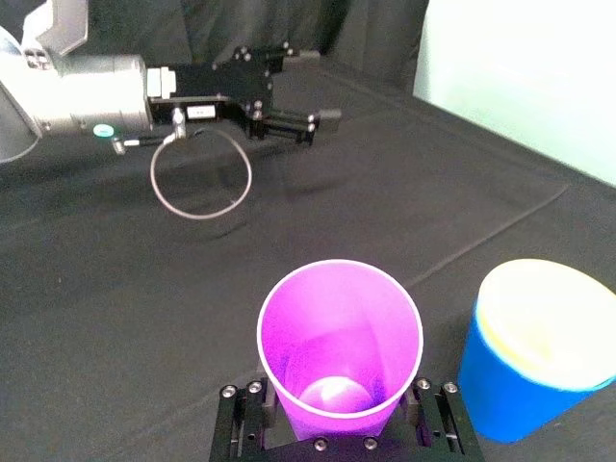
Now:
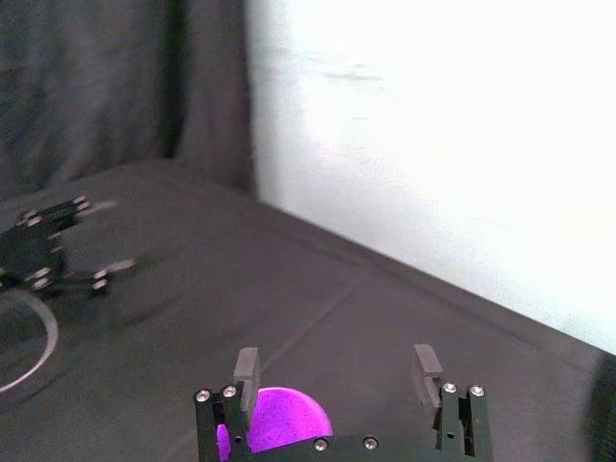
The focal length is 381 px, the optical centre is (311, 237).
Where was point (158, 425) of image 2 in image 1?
hidden
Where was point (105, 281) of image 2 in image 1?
[313, 126]
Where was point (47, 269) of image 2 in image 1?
[261, 103]
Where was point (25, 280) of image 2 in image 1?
[243, 109]
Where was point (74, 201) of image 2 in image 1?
[284, 45]
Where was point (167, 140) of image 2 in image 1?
[327, 33]
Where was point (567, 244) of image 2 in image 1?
out of view
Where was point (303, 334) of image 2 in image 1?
[496, 235]
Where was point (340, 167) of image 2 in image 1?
[512, 86]
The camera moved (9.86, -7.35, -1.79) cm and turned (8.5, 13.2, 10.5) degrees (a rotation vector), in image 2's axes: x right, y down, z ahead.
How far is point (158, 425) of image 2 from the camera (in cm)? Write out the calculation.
Same point in image 1: hidden, so can't triangulate
Depth ≈ 31.7 cm
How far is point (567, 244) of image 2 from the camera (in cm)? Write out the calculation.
Same point in image 1: out of view, so can't triangulate
Depth ≈ 60.2 cm
